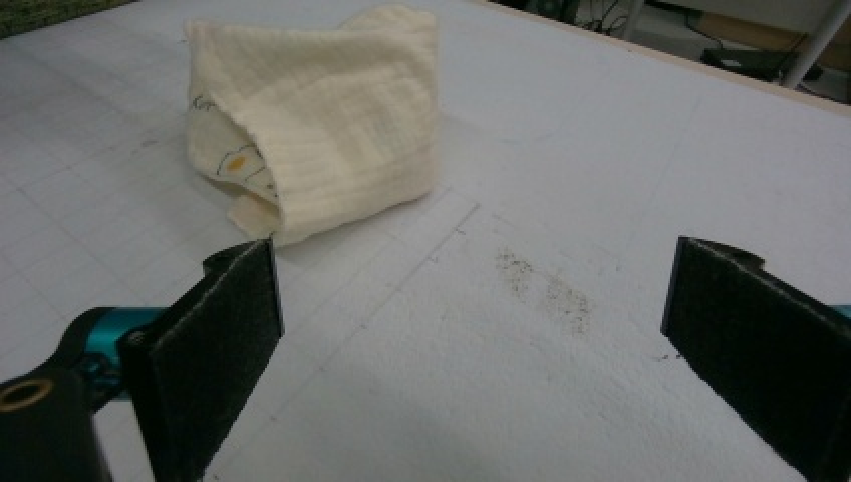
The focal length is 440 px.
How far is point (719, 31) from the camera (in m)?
2.050
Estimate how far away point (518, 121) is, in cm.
29.6
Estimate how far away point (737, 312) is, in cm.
7.7
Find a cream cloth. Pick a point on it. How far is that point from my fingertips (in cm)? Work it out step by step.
Where the fingertips would meet: pixel (459, 274), depth ≈ 11.2 cm
Cream cloth: pixel (312, 119), depth ≈ 21.2 cm
Forward = object depth - fingertip depth = 21.2 - 11.2 = 10.0 cm
Right of the fingertips ≈ -6.4 cm
Down from the fingertips ≈ -6.8 cm
Straight-line distance = √(forward² + right² + down²) = √(10.0² + (-6.4)² + (-6.8)²) = 13.7 cm
